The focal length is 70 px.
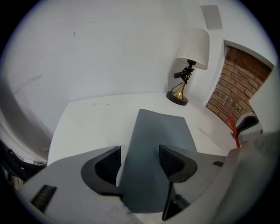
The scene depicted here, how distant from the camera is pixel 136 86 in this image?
1.046 ft

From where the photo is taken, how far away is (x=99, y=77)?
0.222 metres

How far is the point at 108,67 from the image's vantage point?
216 mm

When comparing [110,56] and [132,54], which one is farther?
[132,54]

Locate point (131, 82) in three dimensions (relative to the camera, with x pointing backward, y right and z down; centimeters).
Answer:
(-29.6, -4.4, -13.9)

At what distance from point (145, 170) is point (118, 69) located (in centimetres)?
32.5

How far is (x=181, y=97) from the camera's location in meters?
0.325

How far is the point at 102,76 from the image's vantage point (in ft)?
0.744

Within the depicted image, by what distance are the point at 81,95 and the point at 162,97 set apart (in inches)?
15.54

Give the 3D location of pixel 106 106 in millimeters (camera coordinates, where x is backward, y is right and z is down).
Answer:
(-219, -121, -19)

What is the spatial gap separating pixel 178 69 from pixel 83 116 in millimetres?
547

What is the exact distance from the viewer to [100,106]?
212 millimetres

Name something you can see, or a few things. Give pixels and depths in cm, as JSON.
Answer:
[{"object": "white desk", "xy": [87, 127], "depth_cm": 14.2}]

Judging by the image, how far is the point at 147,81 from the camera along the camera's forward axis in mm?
329

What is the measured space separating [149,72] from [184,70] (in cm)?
17.8

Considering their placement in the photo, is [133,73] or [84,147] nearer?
[84,147]

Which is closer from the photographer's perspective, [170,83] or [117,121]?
[117,121]

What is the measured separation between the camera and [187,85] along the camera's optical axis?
49.0cm
